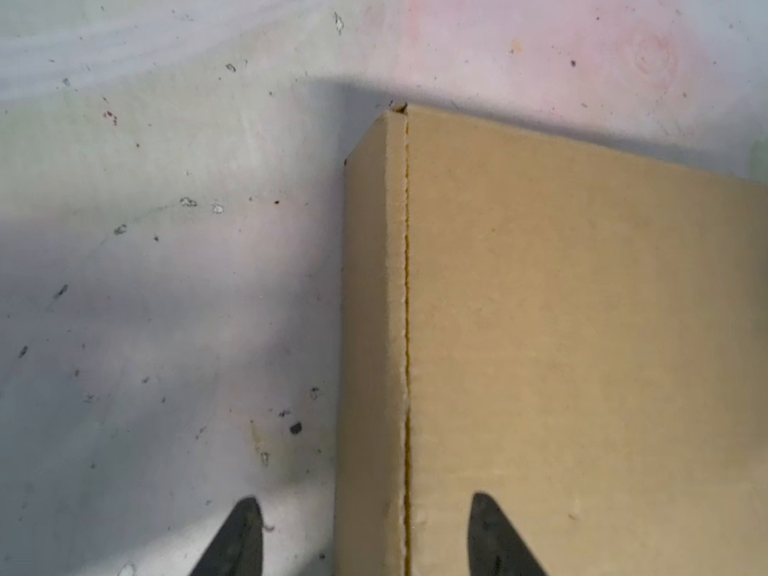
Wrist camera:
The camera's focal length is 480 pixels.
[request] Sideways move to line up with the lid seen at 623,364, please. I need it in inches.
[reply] right: 3.3 in
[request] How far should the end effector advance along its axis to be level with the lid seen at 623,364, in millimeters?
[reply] 57 mm
